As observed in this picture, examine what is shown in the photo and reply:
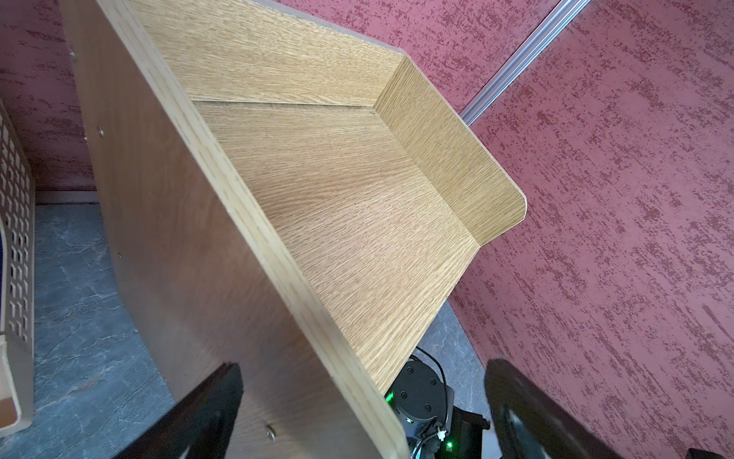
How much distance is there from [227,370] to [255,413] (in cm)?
6.1

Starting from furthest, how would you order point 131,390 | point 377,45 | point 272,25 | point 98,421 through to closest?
point 131,390 → point 98,421 → point 377,45 → point 272,25

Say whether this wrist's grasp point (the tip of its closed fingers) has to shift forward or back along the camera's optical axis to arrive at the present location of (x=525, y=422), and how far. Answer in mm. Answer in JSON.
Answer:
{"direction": "back", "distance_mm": 22}

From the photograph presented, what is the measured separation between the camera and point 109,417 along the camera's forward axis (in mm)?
308

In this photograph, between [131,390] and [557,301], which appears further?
[557,301]

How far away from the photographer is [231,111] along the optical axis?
0.213m

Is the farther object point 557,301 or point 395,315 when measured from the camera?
point 557,301

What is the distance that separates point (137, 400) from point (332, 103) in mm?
425

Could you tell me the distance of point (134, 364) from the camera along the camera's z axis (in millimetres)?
342

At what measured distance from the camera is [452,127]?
321 mm

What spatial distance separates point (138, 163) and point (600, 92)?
2.550ft

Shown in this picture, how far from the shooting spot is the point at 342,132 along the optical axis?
0.297 meters

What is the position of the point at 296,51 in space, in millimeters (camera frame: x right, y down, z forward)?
(-58, -140, 220)

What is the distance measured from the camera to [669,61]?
47.3 centimetres

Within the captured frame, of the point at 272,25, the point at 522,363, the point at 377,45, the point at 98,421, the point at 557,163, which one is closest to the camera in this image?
the point at 272,25

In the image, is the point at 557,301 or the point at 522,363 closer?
the point at 557,301

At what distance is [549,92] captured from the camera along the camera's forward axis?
1.987 ft

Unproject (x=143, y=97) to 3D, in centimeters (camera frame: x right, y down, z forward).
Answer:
(-8.6, -4.8, 10.1)

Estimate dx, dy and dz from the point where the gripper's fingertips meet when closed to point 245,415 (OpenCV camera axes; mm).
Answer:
(-65, 46, 45)

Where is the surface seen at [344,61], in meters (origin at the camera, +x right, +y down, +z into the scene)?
(-0.020, -0.159, 0.264)

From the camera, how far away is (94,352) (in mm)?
327

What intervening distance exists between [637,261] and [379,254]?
62.0 cm

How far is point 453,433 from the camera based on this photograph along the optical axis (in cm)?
30.8

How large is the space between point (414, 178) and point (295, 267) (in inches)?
10.87

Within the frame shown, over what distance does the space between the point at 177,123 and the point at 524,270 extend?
775mm

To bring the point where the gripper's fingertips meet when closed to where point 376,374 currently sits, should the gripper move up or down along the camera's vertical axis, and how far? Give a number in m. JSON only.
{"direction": "down", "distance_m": 0.046}

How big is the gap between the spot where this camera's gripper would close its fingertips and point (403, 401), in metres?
0.224
